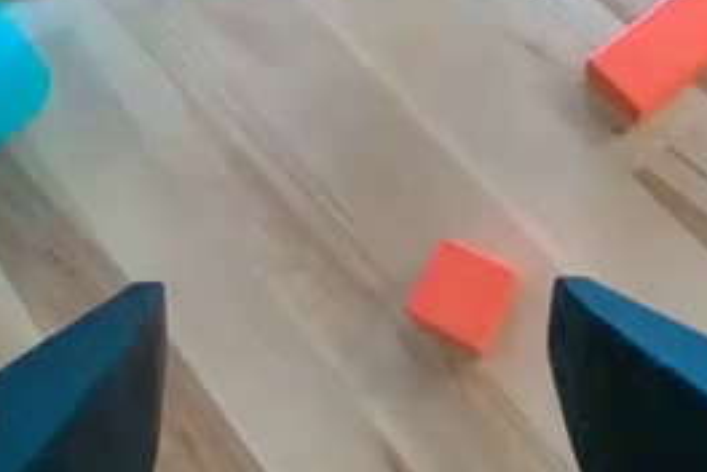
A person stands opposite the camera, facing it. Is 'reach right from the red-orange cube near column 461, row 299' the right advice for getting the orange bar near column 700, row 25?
no
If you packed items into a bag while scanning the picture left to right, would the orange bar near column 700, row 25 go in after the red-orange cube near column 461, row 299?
yes
